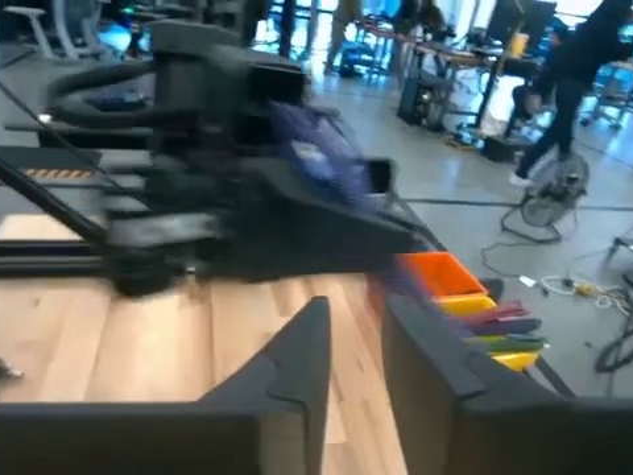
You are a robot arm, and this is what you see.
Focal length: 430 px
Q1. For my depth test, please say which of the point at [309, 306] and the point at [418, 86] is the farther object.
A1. the point at [418, 86]

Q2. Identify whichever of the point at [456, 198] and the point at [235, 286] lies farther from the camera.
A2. the point at [456, 198]

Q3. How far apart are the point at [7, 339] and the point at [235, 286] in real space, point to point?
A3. 0.29 m

